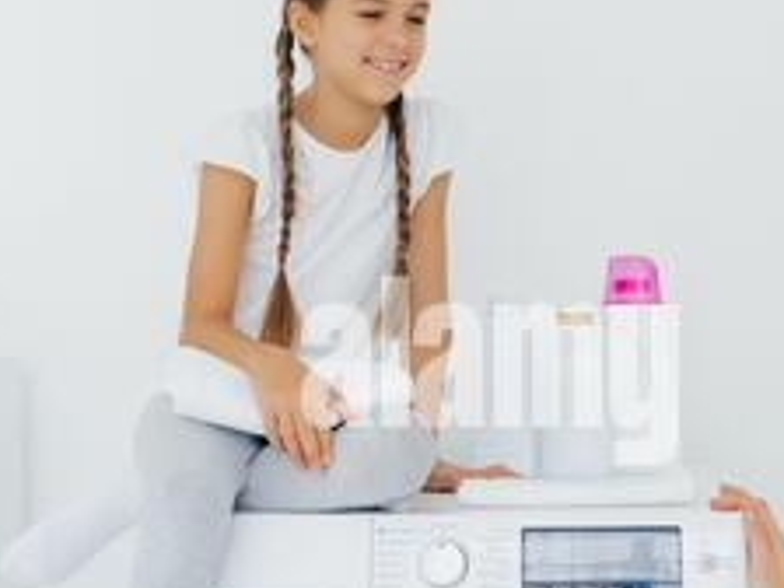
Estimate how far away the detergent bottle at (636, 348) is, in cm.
169.7
